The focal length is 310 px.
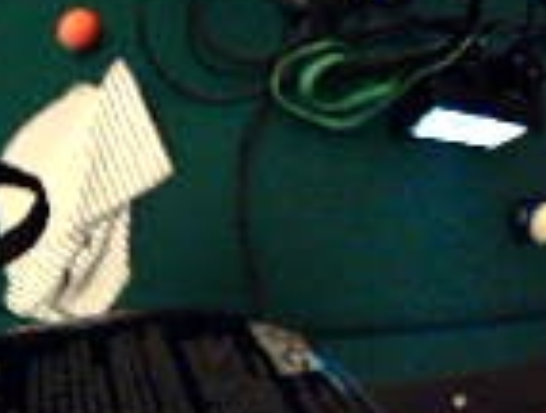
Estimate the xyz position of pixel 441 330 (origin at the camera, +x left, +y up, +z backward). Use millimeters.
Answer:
(-169, -122, -267)

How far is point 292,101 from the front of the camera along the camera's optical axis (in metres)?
0.329

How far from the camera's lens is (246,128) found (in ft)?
1.081

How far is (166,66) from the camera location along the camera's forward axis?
34.7 cm

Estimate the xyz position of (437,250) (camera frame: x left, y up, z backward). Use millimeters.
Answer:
(-176, -45, -304)

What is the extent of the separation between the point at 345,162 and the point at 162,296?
24.4 centimetres

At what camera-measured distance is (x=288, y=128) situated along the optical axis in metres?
0.328

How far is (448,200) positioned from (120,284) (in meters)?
0.378

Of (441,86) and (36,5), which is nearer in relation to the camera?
(441,86)

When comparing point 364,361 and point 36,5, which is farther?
point 36,5

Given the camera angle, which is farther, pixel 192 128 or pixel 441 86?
pixel 192 128

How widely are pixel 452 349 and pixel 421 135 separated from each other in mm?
222

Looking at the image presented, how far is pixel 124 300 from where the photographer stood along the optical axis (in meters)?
0.322

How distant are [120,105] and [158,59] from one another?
8.4 centimetres

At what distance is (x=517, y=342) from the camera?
0.837ft

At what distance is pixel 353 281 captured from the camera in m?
0.307

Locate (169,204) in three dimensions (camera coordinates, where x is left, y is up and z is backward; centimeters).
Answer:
(11.2, 0.3, -32.8)

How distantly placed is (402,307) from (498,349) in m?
0.126

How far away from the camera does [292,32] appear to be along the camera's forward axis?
0.337m

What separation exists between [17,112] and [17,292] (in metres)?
0.274

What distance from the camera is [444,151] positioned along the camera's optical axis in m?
0.314
